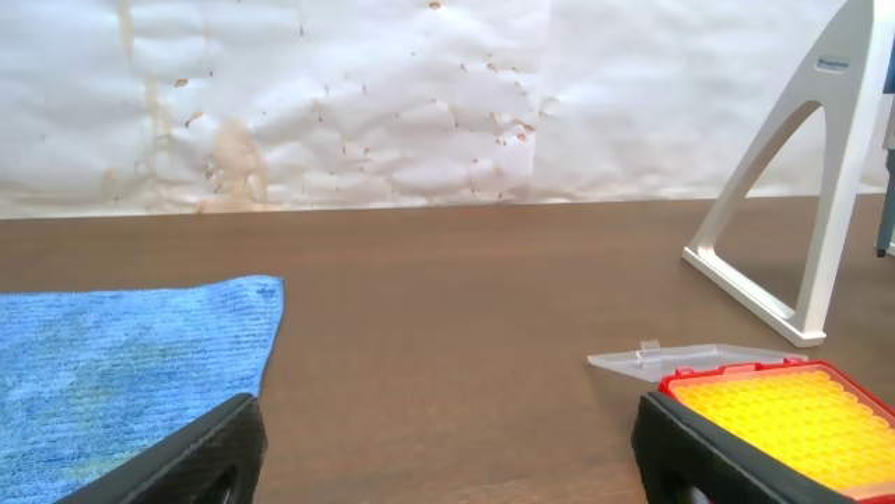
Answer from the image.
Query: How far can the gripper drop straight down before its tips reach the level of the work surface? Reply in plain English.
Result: I'd estimate 17.5 centimeters.
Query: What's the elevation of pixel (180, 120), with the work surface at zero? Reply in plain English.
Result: Its height is 11.3 centimeters.
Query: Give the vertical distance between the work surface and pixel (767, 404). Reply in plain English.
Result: Its height is 5.7 centimeters.
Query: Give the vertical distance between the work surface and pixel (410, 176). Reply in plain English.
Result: Its height is 4.0 centimeters.
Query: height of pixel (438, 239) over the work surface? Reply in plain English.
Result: It's 0.0 centimeters up.
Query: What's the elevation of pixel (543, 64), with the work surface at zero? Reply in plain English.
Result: It's 18.4 centimeters up.
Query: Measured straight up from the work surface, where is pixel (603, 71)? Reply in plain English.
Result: Its height is 17.8 centimeters.
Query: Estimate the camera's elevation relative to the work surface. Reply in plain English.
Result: It's 25.4 centimeters up.
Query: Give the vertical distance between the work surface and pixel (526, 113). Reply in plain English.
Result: Its height is 12.3 centimeters.
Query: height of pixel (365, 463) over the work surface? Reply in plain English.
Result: It's 0.0 centimeters up.
